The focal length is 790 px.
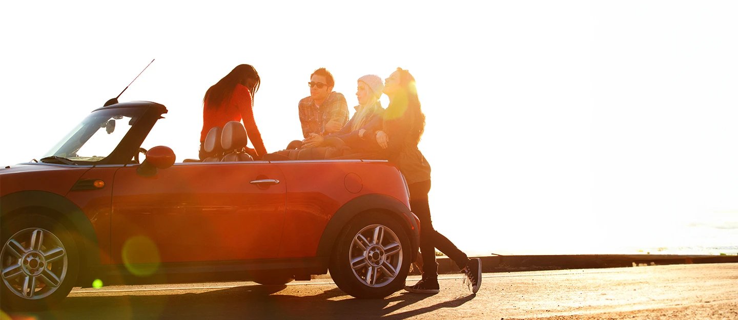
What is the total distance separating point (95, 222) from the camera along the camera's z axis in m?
5.80

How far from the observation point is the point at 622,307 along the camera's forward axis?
647 centimetres

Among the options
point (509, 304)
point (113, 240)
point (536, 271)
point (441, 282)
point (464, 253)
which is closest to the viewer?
point (113, 240)

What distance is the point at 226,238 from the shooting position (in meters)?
6.16

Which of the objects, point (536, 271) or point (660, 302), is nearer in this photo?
point (660, 302)

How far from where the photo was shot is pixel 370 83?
27.6ft

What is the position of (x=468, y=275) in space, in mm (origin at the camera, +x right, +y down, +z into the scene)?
(1017, 1176, 8094)

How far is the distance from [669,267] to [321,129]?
750cm

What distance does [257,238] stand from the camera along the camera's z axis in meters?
6.27

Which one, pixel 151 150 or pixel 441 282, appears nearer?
pixel 151 150

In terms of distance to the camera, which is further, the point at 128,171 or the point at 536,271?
the point at 536,271

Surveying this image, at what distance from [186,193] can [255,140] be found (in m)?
1.24

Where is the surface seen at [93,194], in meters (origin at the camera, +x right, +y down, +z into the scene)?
(-2.02, 0.26, 5.82)

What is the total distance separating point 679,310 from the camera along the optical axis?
620 centimetres

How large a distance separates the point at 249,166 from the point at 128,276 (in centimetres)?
127

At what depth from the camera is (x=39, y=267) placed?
18.9ft

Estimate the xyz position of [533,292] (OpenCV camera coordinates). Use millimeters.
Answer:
(1673, 1347, 8055)

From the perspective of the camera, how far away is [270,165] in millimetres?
6488

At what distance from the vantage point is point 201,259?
6113mm

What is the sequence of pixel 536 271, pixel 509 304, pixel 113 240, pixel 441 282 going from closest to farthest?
pixel 113 240 → pixel 509 304 → pixel 441 282 → pixel 536 271

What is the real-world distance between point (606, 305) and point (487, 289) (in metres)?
2.00

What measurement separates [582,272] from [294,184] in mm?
6884

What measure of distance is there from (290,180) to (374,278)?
46.6 inches
